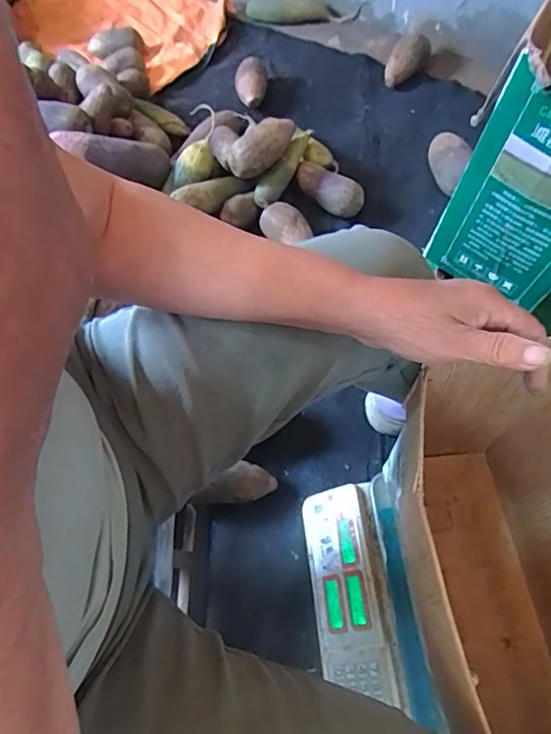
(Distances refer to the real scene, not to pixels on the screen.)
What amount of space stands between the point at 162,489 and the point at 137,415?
7.5cm

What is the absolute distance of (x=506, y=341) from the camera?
0.987ft

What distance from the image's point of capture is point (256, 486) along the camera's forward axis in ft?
2.373

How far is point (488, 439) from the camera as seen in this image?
0.630 m

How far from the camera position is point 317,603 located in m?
0.673

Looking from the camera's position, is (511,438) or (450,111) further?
(450,111)

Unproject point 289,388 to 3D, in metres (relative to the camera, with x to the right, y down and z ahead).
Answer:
(0.011, 0.017, 0.400)

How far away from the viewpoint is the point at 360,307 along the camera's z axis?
31.6 cm

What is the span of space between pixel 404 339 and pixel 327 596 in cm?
47.8

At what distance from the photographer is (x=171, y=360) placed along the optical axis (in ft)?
1.320

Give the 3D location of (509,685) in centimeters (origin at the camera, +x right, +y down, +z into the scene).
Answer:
(25.2, 34.4, 55.9)

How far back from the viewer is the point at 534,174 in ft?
1.418

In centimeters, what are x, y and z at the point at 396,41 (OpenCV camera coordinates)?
(26.7, -71.7, 113.0)

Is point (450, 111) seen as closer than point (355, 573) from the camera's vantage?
No

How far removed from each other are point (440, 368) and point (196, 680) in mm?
310

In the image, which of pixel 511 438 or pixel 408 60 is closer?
pixel 511 438

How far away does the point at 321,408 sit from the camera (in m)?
0.828

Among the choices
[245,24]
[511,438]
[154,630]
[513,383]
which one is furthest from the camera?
[245,24]

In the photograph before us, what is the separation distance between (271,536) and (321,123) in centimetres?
86.6

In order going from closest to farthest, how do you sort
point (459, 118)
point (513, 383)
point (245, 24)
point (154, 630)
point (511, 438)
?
1. point (154, 630)
2. point (513, 383)
3. point (511, 438)
4. point (459, 118)
5. point (245, 24)

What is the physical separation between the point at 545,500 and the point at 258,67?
98.6 cm

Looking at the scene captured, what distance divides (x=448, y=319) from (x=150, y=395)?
0.233 meters

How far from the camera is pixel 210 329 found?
39.2cm
